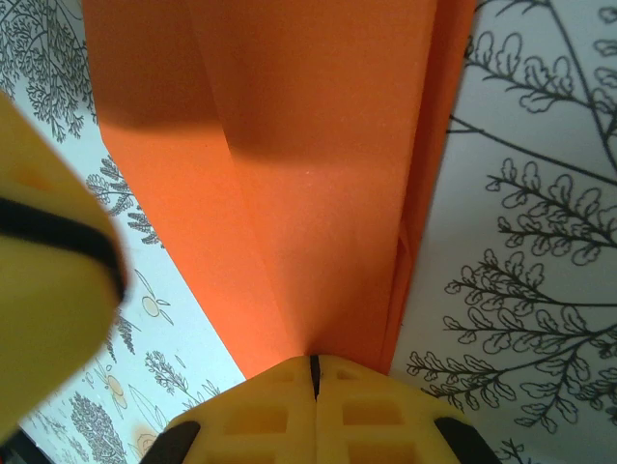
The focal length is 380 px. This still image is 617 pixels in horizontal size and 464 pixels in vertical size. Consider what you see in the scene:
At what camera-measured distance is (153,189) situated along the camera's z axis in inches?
4.10

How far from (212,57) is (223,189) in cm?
2.8

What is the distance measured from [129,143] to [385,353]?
86 millimetres

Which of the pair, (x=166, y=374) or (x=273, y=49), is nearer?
(x=273, y=49)

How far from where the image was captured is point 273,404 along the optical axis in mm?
70

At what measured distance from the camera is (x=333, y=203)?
72 millimetres

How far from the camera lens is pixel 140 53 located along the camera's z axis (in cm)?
9.0

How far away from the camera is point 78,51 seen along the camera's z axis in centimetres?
10.7

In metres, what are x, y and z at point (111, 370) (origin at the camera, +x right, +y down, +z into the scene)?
(-0.087, 0.061, 0.166)

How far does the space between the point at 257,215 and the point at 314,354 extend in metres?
0.035

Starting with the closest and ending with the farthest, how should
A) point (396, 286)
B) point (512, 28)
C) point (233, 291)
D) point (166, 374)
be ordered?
point (512, 28)
point (396, 286)
point (233, 291)
point (166, 374)

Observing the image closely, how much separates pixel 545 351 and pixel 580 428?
0.015 metres

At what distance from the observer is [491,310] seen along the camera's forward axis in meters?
0.066

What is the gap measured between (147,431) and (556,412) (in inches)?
6.43

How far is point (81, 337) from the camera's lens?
1.88 inches

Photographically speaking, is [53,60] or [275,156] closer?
[275,156]

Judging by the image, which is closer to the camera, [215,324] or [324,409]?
[324,409]

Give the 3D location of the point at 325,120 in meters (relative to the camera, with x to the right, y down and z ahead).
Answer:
(0.003, -0.020, 0.066)

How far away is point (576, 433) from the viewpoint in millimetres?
65

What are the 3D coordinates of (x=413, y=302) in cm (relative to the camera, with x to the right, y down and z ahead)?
(2.1, 1.4, 7.4)

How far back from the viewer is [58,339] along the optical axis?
0.045 m

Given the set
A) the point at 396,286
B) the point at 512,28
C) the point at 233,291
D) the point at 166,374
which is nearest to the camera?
the point at 512,28
